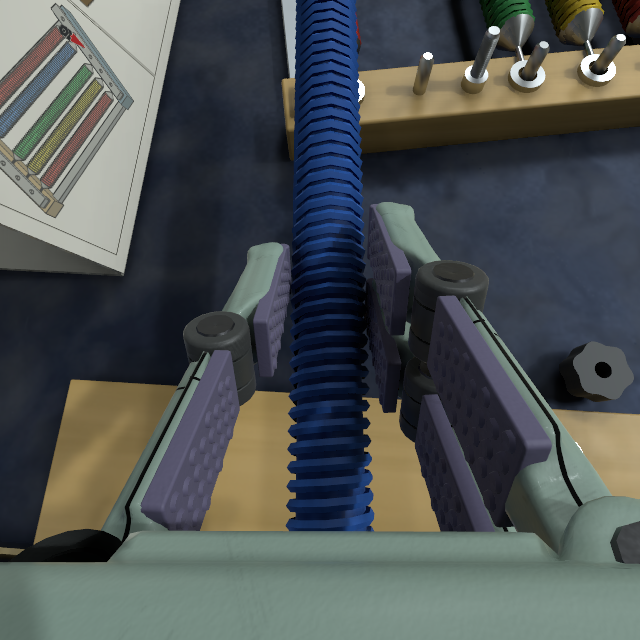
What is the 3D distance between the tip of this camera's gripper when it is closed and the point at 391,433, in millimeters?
122

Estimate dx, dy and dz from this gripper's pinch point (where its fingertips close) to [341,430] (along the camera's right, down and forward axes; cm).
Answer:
(0.4, 4.0, -0.8)

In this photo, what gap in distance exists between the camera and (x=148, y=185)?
11.00 inches

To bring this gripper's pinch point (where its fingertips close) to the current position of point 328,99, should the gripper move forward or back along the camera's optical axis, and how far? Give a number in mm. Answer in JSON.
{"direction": "forward", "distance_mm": 25}

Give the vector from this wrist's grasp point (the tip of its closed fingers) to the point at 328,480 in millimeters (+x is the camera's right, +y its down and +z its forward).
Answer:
(0, 53, -13)

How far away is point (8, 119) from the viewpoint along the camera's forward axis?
0.687ft

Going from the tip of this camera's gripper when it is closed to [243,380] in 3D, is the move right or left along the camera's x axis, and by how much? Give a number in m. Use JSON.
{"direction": "left", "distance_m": 0.021}

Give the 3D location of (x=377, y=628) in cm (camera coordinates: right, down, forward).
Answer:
(0.4, 2.3, 3.2)

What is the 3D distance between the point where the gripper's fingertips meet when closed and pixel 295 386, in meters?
0.033

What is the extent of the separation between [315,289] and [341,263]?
14 millimetres

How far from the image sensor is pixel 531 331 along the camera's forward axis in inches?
9.74

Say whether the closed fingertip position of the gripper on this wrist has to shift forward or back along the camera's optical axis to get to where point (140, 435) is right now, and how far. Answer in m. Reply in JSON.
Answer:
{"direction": "forward", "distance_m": 0.097}

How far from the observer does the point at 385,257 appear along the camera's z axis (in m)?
0.103

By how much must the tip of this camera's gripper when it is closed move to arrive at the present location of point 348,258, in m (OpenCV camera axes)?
(0.007, -0.012, 0.008)

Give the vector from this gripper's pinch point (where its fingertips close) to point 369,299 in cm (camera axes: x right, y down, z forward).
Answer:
(1.3, 0.2, 0.8)

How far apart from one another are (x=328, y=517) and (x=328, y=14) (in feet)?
0.602

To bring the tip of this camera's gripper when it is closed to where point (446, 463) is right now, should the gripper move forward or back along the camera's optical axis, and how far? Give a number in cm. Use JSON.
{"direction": "back", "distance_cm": 4.8}

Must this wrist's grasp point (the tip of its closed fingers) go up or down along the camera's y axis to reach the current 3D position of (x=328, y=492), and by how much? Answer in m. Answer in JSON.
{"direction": "down", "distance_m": 0.057}

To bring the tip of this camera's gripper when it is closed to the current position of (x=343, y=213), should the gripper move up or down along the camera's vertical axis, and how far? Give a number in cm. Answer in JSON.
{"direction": "up", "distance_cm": 2.8}
